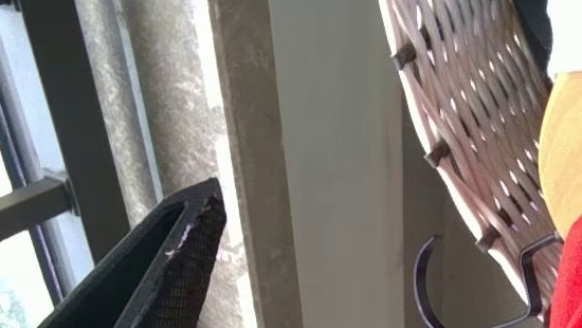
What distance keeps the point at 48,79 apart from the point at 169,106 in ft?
0.229

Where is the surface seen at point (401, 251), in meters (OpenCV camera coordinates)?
(0.103, 0.081, 0.636)

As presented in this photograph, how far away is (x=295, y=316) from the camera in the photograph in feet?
1.687

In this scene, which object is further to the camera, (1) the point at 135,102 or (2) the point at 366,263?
(2) the point at 366,263

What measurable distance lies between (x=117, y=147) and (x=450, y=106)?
10.74 inches

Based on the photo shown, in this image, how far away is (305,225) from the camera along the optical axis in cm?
50.0

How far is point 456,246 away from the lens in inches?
27.47

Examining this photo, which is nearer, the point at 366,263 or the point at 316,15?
the point at 316,15

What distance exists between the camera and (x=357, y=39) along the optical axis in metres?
0.505

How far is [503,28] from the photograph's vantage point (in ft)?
0.916

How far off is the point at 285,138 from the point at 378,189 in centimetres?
14.1

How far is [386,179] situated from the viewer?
1.916 ft

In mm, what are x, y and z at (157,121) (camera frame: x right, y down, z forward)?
(-83, -26, 469)

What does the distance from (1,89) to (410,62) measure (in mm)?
305

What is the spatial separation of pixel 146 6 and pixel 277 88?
88 mm

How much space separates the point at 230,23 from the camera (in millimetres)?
412

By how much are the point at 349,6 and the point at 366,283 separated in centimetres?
23.7

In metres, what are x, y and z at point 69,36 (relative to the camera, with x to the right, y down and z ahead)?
(-0.120, -0.069, 0.422)

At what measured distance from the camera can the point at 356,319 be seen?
593mm

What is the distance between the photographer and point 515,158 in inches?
10.76
